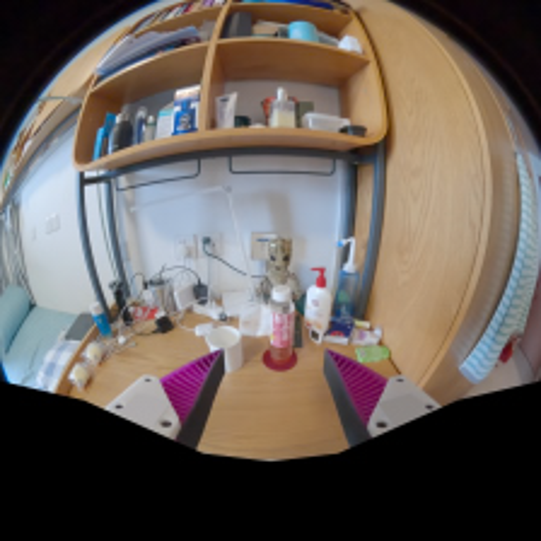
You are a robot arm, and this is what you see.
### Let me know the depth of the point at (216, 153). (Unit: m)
0.472

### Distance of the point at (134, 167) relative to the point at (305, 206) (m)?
0.559

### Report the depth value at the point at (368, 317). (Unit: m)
0.595

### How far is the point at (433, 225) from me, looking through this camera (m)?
0.313

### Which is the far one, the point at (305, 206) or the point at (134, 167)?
point at (305, 206)

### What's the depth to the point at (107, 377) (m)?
0.362

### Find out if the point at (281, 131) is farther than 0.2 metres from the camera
Yes

